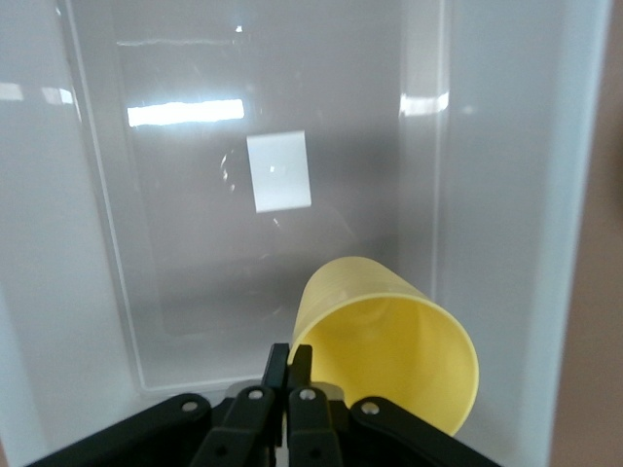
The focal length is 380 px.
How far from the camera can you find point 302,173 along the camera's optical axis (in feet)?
0.782

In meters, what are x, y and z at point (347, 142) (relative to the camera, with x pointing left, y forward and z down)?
(-0.020, 0.238, -0.060)

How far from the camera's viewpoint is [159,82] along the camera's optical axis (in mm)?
215

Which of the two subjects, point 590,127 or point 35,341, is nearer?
point 35,341

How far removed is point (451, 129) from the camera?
243 millimetres

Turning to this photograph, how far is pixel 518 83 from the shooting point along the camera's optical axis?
180mm

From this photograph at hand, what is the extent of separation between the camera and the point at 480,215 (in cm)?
21.8

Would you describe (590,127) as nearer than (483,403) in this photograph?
No

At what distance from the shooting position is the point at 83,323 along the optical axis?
205 mm

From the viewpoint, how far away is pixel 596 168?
0.873ft

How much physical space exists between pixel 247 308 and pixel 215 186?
85mm

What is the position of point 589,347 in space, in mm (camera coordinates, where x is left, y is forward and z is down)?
(-224, 304, 90)

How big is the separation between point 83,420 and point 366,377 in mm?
154

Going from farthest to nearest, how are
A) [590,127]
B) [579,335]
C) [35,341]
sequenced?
[579,335]
[590,127]
[35,341]

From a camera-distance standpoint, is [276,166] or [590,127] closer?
[276,166]

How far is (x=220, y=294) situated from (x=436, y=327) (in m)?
0.141

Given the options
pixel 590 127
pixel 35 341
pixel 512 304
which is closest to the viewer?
pixel 35 341

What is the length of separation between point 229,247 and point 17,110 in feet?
0.414

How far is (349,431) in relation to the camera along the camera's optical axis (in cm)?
10.9

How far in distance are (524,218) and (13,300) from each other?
9.18 inches

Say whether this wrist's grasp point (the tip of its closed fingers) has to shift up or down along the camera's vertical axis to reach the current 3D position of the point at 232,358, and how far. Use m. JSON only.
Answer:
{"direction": "down", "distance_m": 0.023}

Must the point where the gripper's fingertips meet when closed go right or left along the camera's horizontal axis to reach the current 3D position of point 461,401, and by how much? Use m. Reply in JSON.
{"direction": "right", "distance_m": 0.072}

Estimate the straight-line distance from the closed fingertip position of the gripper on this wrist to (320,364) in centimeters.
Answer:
4.8

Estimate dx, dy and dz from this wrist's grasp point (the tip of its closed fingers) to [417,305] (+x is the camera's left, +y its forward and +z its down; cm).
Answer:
(-6.6, 4.0, -2.6)

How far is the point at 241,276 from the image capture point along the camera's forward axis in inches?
9.85

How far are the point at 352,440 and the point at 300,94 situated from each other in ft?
0.617

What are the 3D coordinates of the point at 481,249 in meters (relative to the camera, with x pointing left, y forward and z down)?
(-0.098, 0.221, 0.007)
